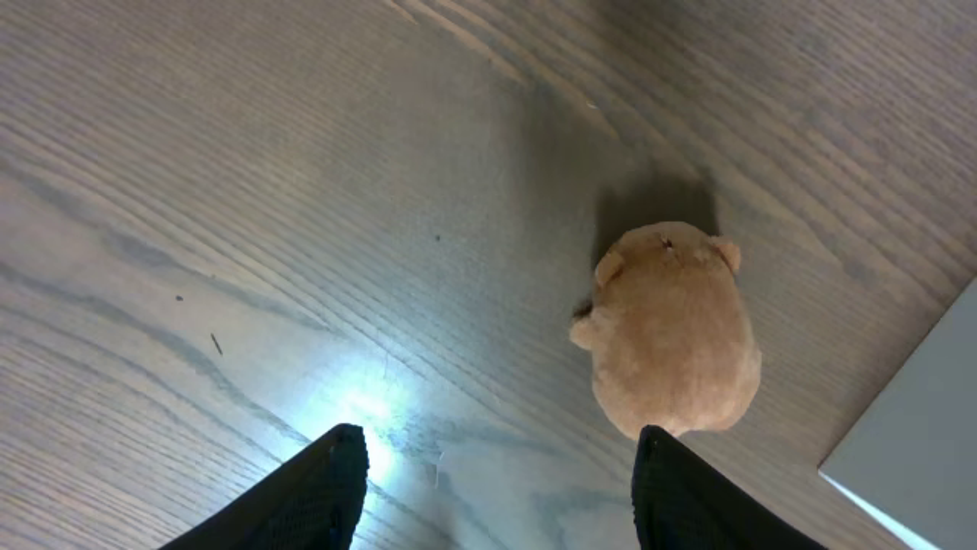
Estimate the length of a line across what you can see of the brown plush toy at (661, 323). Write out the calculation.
True size ~ 10.4 cm
Endpoints: (642, 228), (683, 433)
Size in the image = sqrt((683 - 642)**2 + (433 - 228)**2) = 209 px
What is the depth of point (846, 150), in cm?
30.1
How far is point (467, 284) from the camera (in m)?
0.297
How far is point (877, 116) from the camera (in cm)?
30.1
